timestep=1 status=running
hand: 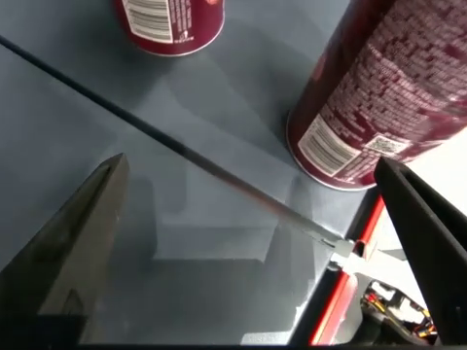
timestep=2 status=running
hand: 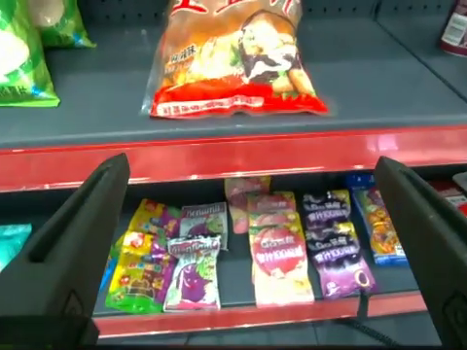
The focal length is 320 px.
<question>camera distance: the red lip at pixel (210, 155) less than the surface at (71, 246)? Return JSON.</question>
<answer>{"answer": false}</answer>
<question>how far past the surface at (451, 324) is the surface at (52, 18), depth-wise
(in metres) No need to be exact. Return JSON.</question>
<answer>{"answer_m": 0.33}</answer>
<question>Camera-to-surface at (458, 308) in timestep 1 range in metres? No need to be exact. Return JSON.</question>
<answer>{"answer_m": 0.08}</answer>
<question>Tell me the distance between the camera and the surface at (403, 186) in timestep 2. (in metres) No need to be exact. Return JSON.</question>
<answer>{"answer_m": 0.11}</answer>
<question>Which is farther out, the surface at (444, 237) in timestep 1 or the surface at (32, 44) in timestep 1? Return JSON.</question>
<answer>{"answer": "surface at (32, 44) in timestep 1"}</answer>
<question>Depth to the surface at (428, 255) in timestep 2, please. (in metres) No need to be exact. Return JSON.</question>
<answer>{"answer_m": 0.10}</answer>
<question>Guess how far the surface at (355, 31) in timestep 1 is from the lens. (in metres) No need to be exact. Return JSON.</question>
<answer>{"answer_m": 0.10}</answer>
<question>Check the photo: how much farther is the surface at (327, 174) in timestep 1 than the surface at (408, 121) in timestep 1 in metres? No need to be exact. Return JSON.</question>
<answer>{"answer_m": 0.06}</answer>
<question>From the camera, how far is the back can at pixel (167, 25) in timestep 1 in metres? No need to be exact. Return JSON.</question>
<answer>{"answer_m": 0.17}</answer>
